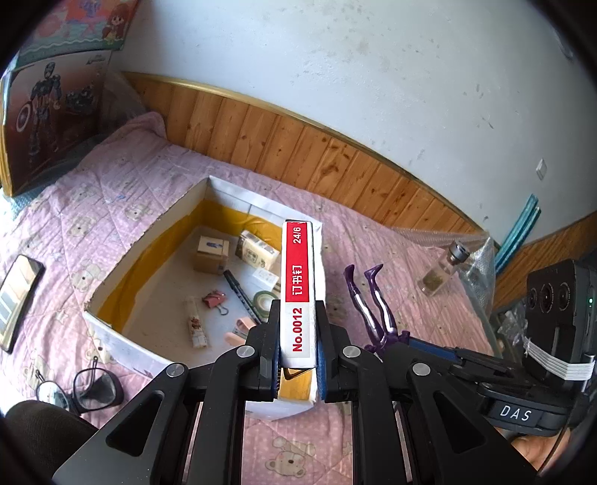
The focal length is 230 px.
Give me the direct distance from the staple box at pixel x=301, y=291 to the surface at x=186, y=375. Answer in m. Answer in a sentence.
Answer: The real-world distance between the staple box at pixel x=301, y=291 and the surface at x=186, y=375 is approximately 0.057 m.
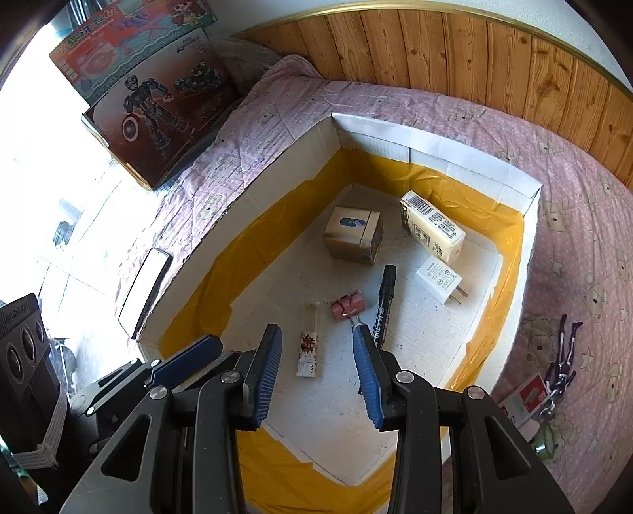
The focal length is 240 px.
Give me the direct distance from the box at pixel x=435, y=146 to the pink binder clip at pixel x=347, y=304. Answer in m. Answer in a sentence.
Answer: The real-world distance between the box at pixel x=435, y=146 and the pink binder clip at pixel x=347, y=304 is approximately 0.175 m.
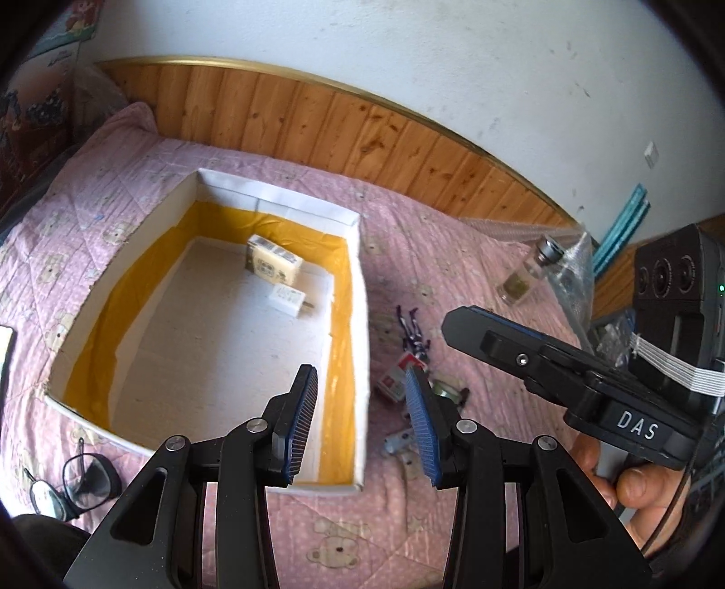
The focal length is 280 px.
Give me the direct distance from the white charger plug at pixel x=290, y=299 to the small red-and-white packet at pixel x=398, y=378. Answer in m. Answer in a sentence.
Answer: The real-world distance between the white charger plug at pixel x=290, y=299 and the small red-and-white packet at pixel x=398, y=378 is approximately 0.166 m.
